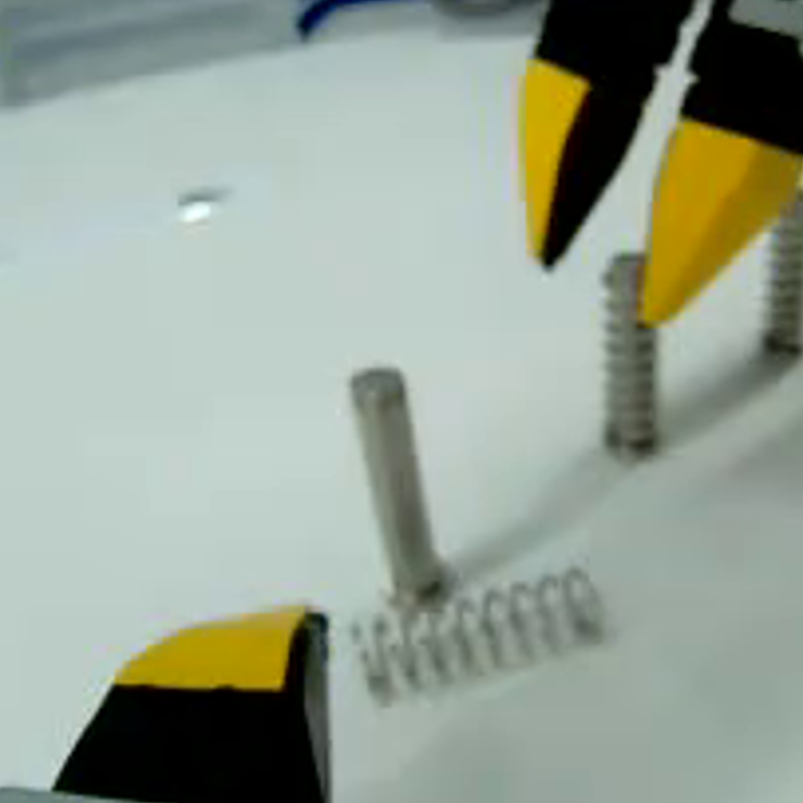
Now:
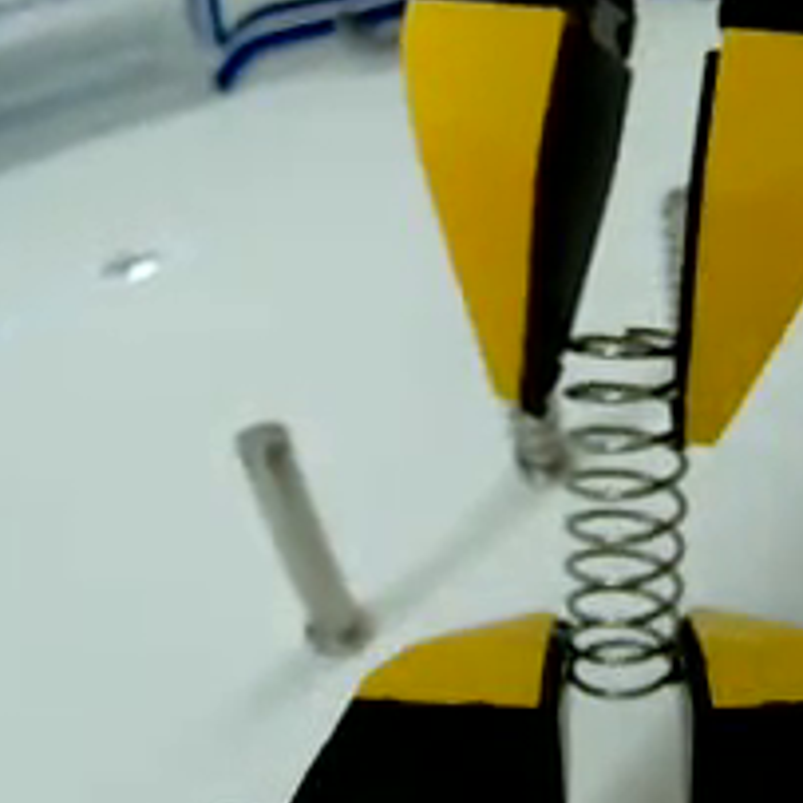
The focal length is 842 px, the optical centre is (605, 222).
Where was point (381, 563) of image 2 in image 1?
[466, 521]
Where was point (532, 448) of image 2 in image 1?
[623, 424]
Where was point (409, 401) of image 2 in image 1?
[495, 364]
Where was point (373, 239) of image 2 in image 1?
[460, 201]
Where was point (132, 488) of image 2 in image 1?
[203, 419]
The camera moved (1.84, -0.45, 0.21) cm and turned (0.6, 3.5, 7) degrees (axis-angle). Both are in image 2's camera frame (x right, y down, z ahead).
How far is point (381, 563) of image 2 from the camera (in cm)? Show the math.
In image 1: (466, 521)
Lens distortion: too large to triangulate
Depth by eye ≈ 20.0 cm
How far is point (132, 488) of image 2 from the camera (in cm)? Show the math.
In image 1: (203, 419)
Lens distortion: too large to triangulate
Depth by eye ≈ 23.3 cm
